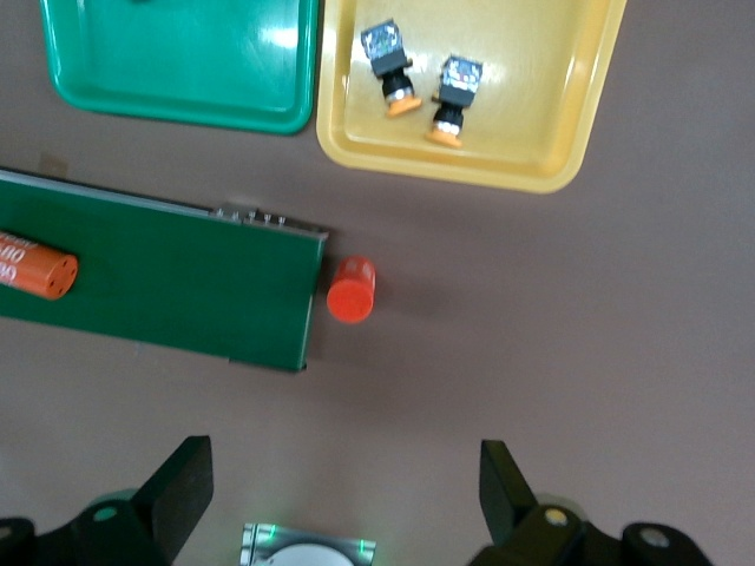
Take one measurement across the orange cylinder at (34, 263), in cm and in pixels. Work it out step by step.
Physical span: about 4.4 cm
Edges: (26, 290), (41, 245)
Span in the image = sqrt((41 - 26)^2 + (290 - 245)^2) = 47 px
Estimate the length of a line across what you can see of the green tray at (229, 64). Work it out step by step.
Physical span: about 25.3 cm
Edges: (48, 67), (313, 67)
Span in the image = 313 - 48 = 265 px
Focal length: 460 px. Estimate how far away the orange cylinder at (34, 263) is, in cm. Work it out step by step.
Depth = focal length * physical span / span in the image = 460 * 4.4 / 47 = 43.1 cm
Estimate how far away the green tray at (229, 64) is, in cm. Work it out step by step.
Depth = focal length * physical span / span in the image = 460 * 25.3 / 265 = 43.9 cm
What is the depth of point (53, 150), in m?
0.48
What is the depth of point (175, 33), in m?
0.44
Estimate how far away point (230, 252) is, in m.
0.45
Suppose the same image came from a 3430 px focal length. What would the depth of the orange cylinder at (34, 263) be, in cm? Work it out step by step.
Depth = focal length * physical span / span in the image = 3430 * 4.4 / 47 = 321.1 cm
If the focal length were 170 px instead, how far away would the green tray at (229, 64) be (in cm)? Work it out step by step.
Depth = focal length * physical span / span in the image = 170 * 25.3 / 265 = 16.2 cm
